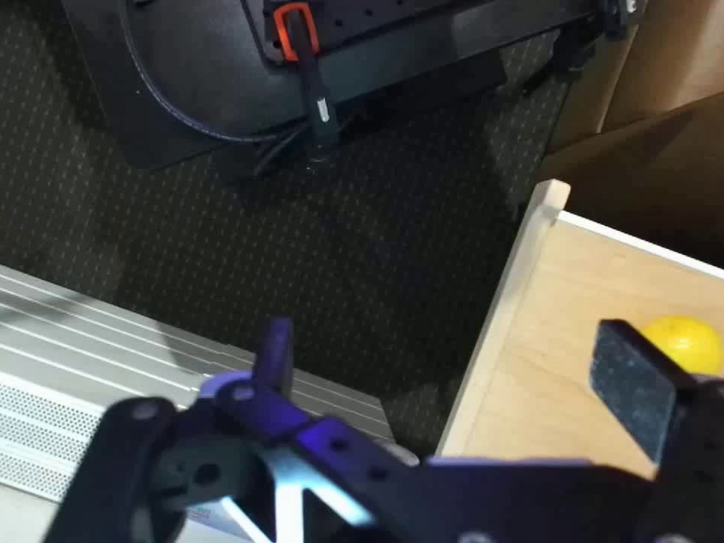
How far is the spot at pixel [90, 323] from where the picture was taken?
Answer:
86.8 cm.
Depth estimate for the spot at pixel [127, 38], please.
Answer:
43.4 cm.
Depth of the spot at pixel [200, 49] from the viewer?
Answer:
44.5 cm.
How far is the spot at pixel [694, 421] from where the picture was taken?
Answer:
10.1 cm.
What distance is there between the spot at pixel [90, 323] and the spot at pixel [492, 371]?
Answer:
65.4 cm.
